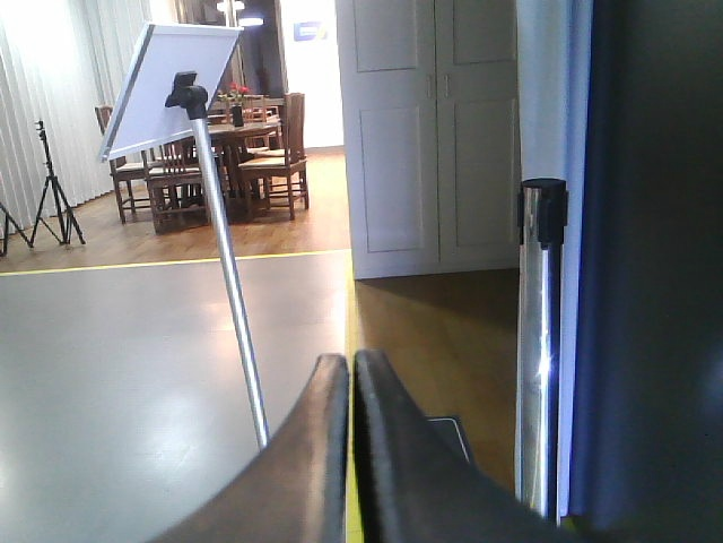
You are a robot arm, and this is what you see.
Pixel (x=206, y=398) is at a depth of 1.810 m.
The Euclidean distance from pixel (x=628, y=477) to pixel (x=654, y=354) measures 0.263 m.
Measured in 3D, the distance from pixel (x=557, y=55) to pixel (x=206, y=398) is 1.428 m.
In the depth comparison of pixel (x=628, y=477) and pixel (x=702, y=367), the closer one is pixel (x=702, y=367).
The camera sees pixel (x=424, y=100) at a depth of 2.784 m.
Pixel (x=638, y=494) and pixel (x=424, y=100) are 2.155 m apart.
